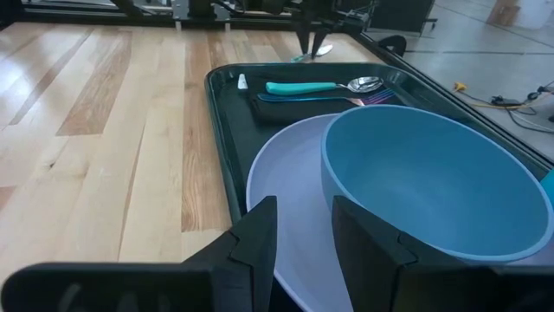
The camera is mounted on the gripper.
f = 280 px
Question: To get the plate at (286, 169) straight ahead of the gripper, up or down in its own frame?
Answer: In the end effector's frame, pointing straight at the plate at (286, 169) requires the gripper to move down.

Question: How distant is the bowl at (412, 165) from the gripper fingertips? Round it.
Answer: The fingertips are 0.21 m from the bowl at (412, 165).

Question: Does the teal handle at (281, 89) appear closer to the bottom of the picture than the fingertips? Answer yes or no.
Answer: No.

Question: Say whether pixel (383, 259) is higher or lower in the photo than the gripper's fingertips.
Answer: In the photo, pixel (383, 259) appears lower than the gripper's fingertips.

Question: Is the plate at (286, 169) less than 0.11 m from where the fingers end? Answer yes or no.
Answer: no

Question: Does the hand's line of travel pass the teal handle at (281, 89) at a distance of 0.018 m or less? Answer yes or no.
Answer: yes

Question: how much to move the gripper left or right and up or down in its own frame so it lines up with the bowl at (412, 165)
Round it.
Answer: The sideways and vertical offset from the gripper's axis to the bowl at (412, 165) is 0.12 m to the right and 0.05 m down.

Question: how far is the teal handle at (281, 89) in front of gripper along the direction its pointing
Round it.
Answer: That'd be 0.33 m.

